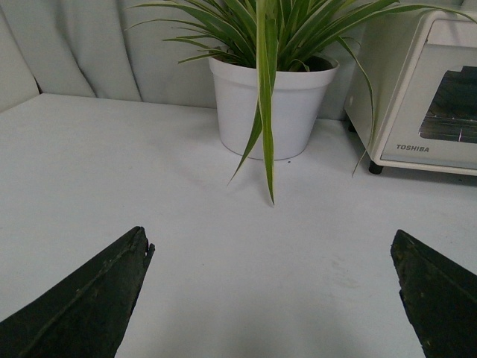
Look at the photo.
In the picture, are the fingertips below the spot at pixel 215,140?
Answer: Yes.
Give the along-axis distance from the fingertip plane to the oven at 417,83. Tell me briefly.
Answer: Approx. 249 mm.
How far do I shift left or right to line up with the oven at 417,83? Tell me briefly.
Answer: 183 mm to the right, roughly.
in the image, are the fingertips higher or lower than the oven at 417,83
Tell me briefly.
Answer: In the image, the fingertips appear lower than the oven at 417,83.
